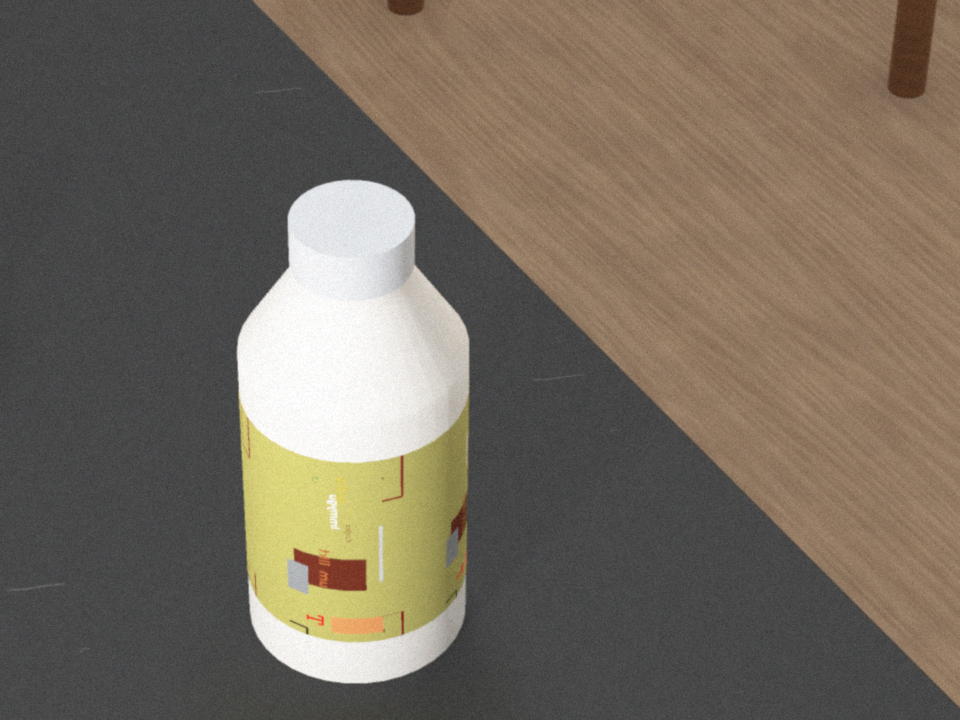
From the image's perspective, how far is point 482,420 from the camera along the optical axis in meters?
0.859

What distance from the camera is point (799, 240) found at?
81.87 inches

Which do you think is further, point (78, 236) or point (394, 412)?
point (78, 236)

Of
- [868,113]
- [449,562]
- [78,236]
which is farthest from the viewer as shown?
[868,113]

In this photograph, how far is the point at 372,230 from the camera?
2.347 feet

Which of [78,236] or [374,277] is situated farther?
[78,236]

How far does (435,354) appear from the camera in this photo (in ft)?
2.395

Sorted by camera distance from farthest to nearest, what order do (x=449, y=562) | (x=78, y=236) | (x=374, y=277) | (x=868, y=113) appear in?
(x=868, y=113), (x=78, y=236), (x=449, y=562), (x=374, y=277)

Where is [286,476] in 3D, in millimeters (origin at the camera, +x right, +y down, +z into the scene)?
(-47, 28, 740)

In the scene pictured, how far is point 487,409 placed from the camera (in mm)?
862

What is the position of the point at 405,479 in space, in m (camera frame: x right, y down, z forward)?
(-0.018, 0.029, 0.739)

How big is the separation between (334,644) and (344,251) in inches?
4.58

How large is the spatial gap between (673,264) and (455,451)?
1318 millimetres

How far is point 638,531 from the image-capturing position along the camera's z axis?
0.825 m

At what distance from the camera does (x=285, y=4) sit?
7.512ft

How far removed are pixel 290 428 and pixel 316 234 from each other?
49 mm

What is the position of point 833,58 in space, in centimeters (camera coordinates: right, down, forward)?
(26.1, -22.2, 224.6)

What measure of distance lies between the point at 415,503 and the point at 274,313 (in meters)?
0.059

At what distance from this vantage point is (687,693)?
780 millimetres

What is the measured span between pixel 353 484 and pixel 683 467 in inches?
5.50

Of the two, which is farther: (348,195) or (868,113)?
(868,113)

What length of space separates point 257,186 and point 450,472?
215 millimetres

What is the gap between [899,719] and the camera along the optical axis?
77.4 cm
